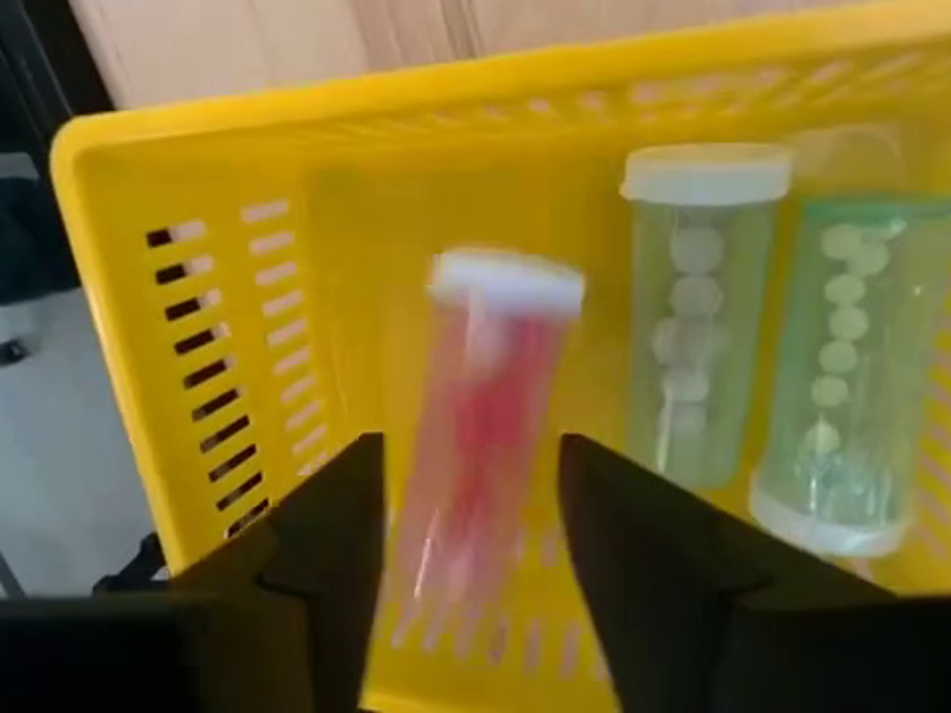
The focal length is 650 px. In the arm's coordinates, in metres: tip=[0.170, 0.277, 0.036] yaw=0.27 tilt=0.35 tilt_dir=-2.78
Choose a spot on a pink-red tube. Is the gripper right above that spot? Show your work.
Pink-red tube: at (470, 428)
Spot straight below the gripper: (501, 428)
Gap right in the image: about -0.006 m
Gap up in the image: about -0.002 m
Image right, in the arm's axes = (cos(yaw), sin(yaw)) = (cos(0.27), sin(0.27)) = (0.964, 0.267)
Image up, in the arm's axes = (-sin(yaw), cos(yaw)) = (-0.267, 0.964)
Move = gap right * image right + gap up * image up = -0.006 * (0.964, 0.267) + (-0.002) * (-0.267, 0.964) = (-0.005, -0.004) m
New position = tip + move = (0.170, 0.277) + (-0.005, -0.004) = (0.165, 0.273) m
Distance to move = sqrt((-0.005)^2 + (-0.004)^2) = 0.006 m
Lined up (within 0.02 m)? 0.006 < 0.02, so yes
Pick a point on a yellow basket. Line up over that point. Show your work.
Yellow basket: at (185, 298)
Spot straight below the gripper: (501, 428)
Gap right in the image: about -0.061 m
Gap up in the image: about 0.021 m
Image right, in the arm's axes = (cos(yaw), sin(yaw)) = (cos(0.27), sin(0.27)) = (0.964, 0.267)
Image up, in the arm's axes = (-sin(yaw), cos(yaw)) = (-0.267, 0.964)
Move = gap right * image right + gap up * image up = -0.061 * (0.964, 0.267) + 0.021 * (-0.267, 0.964) = (-0.064, 0.004) m
New position = tip + move = (0.170, 0.277) + (-0.064, 0.004) = (0.106, 0.281) m
Distance to move = sqrt((-0.064)^2 + 0.004^2) = 0.064 m
Lined up to begin with (within 0.02 m)? 0.064 >= 0.02, so no
